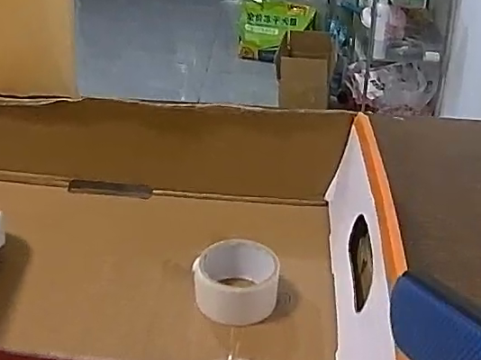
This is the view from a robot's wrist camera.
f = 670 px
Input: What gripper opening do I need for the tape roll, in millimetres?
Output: About 42mm
